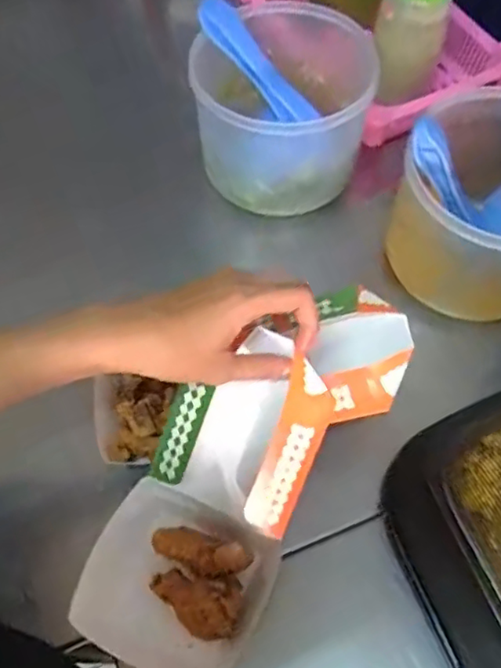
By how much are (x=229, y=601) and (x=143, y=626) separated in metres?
0.064

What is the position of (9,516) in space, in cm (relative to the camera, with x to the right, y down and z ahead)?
(-20.3, 15.3, 52.1)

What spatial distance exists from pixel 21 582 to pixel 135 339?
26.3 cm

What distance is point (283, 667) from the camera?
457mm

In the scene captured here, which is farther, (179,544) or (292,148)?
(292,148)

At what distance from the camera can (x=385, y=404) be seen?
454 millimetres

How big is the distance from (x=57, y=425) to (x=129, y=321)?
0.208 metres

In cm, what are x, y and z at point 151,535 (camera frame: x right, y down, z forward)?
(-7.3, 14.9, 45.8)

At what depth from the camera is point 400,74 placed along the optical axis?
67.3cm

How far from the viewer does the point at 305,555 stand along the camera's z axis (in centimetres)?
48.6

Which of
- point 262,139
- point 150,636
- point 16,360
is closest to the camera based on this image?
point 16,360

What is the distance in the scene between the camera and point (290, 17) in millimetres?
618

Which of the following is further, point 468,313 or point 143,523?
point 468,313

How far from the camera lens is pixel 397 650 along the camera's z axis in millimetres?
450

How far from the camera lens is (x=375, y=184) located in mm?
720

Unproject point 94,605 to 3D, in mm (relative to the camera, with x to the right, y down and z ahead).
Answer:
(-108, 189, 430)

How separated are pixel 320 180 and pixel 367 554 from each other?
335mm

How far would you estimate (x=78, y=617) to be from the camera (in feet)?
1.378

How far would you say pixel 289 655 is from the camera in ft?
1.512

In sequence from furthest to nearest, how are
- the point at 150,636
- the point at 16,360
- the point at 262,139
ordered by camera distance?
the point at 262,139
the point at 150,636
the point at 16,360

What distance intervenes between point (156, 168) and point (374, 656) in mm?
1746

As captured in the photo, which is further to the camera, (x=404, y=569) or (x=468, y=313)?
(x=468, y=313)

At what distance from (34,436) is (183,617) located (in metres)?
0.199
